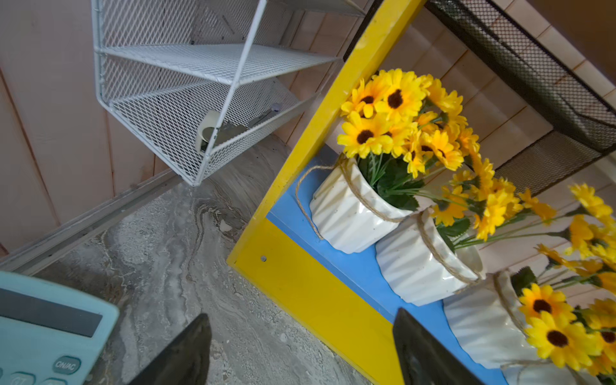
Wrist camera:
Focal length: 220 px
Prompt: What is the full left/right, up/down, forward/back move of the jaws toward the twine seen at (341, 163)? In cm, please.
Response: 4.0 right, 1.6 up and 15.3 forward

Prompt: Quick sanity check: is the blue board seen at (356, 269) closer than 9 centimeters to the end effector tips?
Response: no

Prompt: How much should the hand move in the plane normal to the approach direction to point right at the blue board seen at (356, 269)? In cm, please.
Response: 5.9 right and 8.6 down

